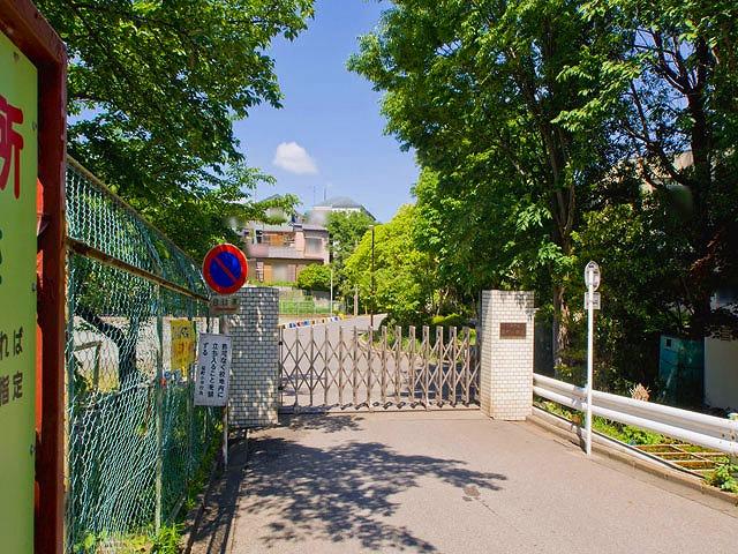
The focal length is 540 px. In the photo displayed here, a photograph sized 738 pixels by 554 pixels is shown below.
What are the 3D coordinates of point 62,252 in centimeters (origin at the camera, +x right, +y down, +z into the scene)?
(-82, -7, 143)

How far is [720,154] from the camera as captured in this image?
984cm

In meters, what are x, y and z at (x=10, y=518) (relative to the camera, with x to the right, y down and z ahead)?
(-0.79, 0.53, 1.18)

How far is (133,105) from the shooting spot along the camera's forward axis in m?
6.86

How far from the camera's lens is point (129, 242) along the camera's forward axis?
3.69 meters

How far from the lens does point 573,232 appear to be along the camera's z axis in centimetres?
1004

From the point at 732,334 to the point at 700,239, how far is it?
187 centimetres

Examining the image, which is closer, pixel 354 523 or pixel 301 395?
pixel 354 523

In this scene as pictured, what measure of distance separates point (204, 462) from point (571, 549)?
14.8 feet

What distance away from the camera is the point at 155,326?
4.30m

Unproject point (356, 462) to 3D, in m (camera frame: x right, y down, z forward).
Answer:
(-0.17, 2.53, 7.33)

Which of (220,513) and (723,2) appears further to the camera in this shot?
(723,2)

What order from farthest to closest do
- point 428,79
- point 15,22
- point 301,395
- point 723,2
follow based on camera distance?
point 301,395 > point 428,79 > point 723,2 > point 15,22

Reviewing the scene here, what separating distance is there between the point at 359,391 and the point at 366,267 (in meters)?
21.7

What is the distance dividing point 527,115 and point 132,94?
7387 millimetres

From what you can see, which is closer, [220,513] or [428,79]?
[220,513]

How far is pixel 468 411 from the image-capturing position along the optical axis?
35.2ft

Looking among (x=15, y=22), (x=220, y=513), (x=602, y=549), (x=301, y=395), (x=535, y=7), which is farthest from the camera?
(x=301, y=395)

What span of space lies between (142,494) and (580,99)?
372 inches

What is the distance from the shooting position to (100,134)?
698 cm

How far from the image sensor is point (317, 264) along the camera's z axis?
56.7 metres

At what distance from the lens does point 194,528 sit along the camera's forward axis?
494cm

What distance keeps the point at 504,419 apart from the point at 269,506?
222 inches
